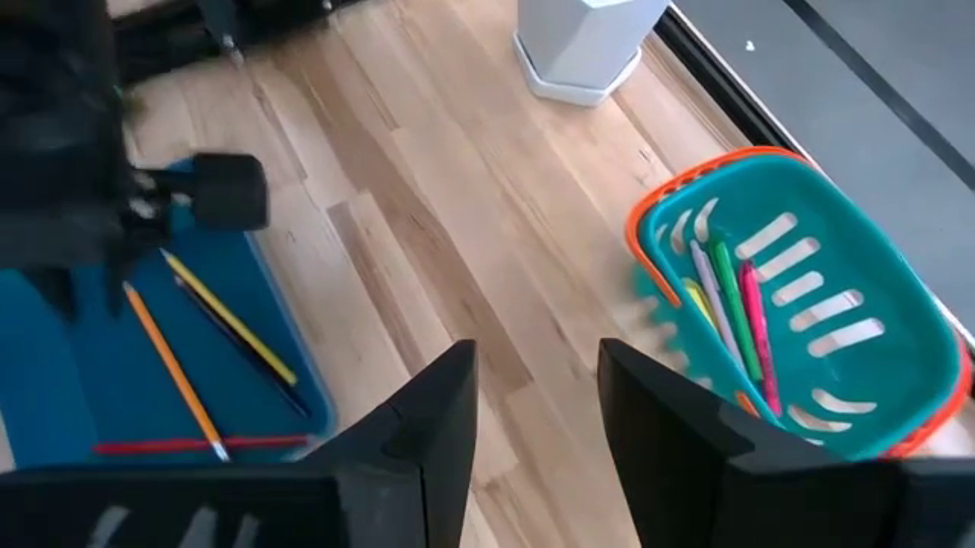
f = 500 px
Q1. If we only count the gripper's forward direction, how far is the yellow pencil at (174, 261) from the fingertips? [cm]
A1. 31.2 cm more.

Q2. sideways move needed to align with the yellow pencil at (174, 261)? [cm]
A2. About 29.6 cm to the left.

